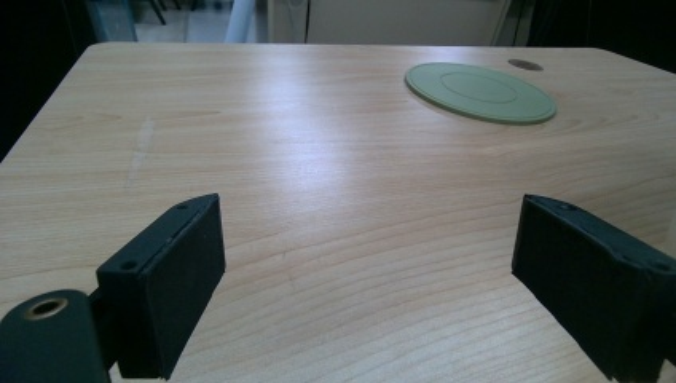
How much farther the flat pale green round coaster at [480, 91] is than the spot at [260, 123] from the camera: nine centimetres.
The distance between the lens and the spot at [372, 201] is twenty-one centimetres.
In camera coordinates, the spot at [472, 171] has a depth of twenty-five centimetres.
